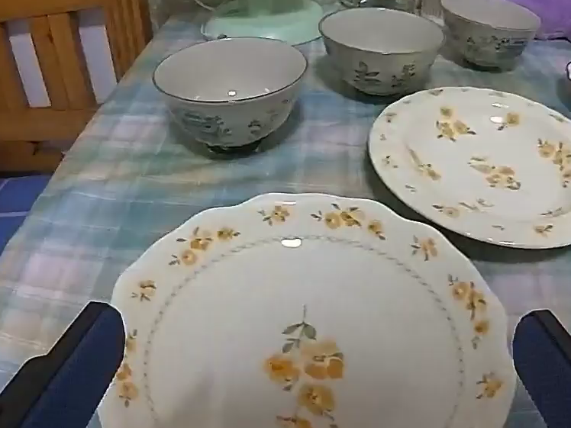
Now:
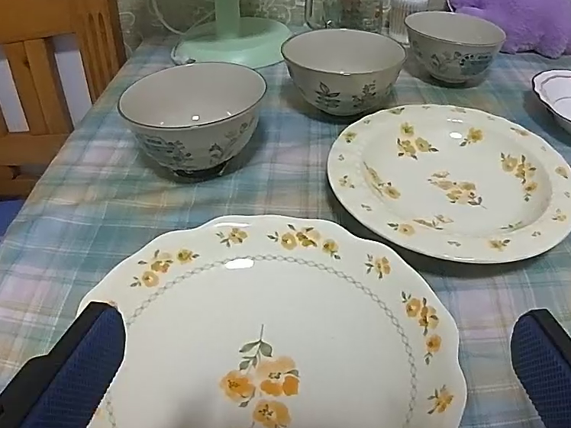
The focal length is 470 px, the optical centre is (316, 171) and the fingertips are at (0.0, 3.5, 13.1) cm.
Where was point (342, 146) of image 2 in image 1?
[383, 126]
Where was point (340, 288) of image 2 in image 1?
[386, 269]
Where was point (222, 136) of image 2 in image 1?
[263, 112]
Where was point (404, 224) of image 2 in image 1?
[449, 207]
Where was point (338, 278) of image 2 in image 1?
[383, 260]
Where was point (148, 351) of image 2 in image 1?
[187, 332]
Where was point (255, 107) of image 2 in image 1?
[296, 84]
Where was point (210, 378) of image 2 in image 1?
[252, 360]
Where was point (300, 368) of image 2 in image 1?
[344, 351]
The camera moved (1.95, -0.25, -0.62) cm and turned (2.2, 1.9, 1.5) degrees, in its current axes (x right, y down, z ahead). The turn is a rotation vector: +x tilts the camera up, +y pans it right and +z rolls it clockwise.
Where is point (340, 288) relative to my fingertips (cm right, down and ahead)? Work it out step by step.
In image 1: (386, 269)
Lens distortion: small
Corrected for the turn = (386, 269) rotated by (-2.2, -1.9, -1.5) degrees = (373, 286)
Disparity in x = 373 - 340 = 33 px
Pixels from centre = 373 - 316 = 57 px
Depth = (focal length * move right - pixels from centre * move ahead) / disparity = (470 * 1.95 - 57 * (-0.62)) / 33 = (916.5 - (-35.34)) / 33 = 951.84 / 33 = 28.8 cm
Right of the camera = (x - centre x) * depth / focal length = (340 - 316) * 28.8 / 470 = 1.5 cm
Down from the camera = (y - centre y) * depth / focal length = (288 - 171) * 28.8 / 470 = 7.2 cm
From the fingertips = (right, down, depth) - fingertips = (1.5, 7.2, 28.8) - (0.0, 3.5, 13.1) = (1.5, 3.7, 15.7) cm
Between the fingers? no
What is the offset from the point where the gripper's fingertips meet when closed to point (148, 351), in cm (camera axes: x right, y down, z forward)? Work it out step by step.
In image 1: (187, 332)
Lens distortion: too large to triangulate
Estimated depth ≈ 24.4 cm
Right of the camera ≈ -9.6 cm
Down from the camera ≈ 10.4 cm
From the fingertips = (right, down, depth) - fingertips = (-9.6, 10.4, 24.4) - (0.0, 3.5, 13.1) = (-9.6, 6.9, 11.3) cm
Between the fingers? no
